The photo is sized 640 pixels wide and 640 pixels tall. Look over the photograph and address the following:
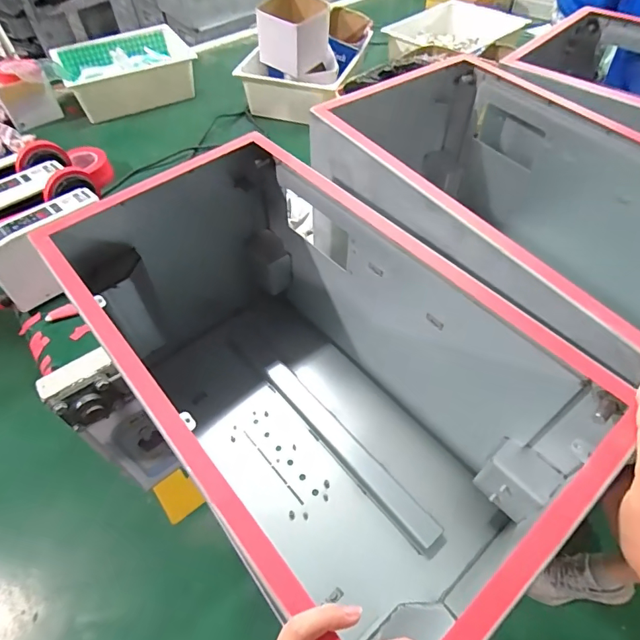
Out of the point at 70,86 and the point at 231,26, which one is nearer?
the point at 70,86

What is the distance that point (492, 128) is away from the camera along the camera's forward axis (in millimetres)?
782

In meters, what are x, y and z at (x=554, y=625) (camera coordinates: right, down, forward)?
(0.588, 0.767, 1.098)

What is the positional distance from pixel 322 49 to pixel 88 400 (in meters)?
0.987

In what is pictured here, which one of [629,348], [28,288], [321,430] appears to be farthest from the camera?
[28,288]

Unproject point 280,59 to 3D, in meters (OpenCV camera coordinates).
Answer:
(-0.097, -0.641, 1.092)

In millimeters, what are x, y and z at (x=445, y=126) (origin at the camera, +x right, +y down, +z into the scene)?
(231, -357, 823)

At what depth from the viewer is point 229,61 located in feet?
5.057

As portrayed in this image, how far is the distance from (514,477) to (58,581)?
1.276m

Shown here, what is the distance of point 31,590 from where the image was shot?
1.167m

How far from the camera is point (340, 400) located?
68.1 centimetres

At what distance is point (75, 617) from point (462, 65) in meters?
1.534

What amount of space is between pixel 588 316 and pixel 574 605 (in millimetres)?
1080

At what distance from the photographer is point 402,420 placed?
2.146ft

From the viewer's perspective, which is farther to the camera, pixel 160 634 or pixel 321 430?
pixel 160 634

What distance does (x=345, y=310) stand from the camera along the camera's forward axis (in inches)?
25.40

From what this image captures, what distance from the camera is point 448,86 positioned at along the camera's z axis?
76.1cm

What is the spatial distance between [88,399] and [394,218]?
1.822ft

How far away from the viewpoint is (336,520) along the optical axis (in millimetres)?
579

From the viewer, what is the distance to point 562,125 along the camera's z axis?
63.6 centimetres

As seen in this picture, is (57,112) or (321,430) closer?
(321,430)

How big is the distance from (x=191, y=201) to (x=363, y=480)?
1.516 feet

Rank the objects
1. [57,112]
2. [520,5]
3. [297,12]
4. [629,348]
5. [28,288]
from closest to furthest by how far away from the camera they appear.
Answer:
[629,348] → [28,288] → [297,12] → [57,112] → [520,5]
